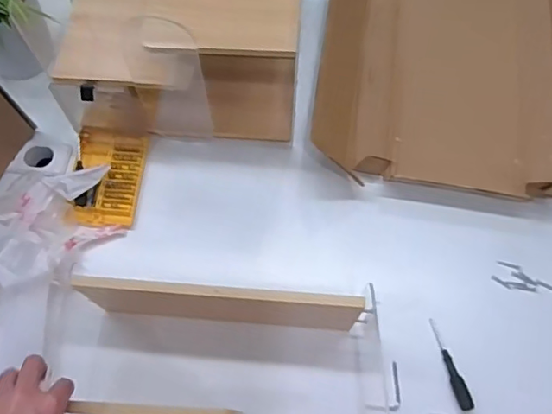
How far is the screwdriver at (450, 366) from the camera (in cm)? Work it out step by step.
Edge pixels: (432, 319), (467, 411)
Real size across the line of sight: about 12.9 cm
Size in pixels = sqrt((467 - 432)^2 + (411 - 319)^2) = 98 px
Focal length: about 540 px
Distance = focal length * real size / size in pixels = 540 * 12.9 / 98 = 71.1 cm
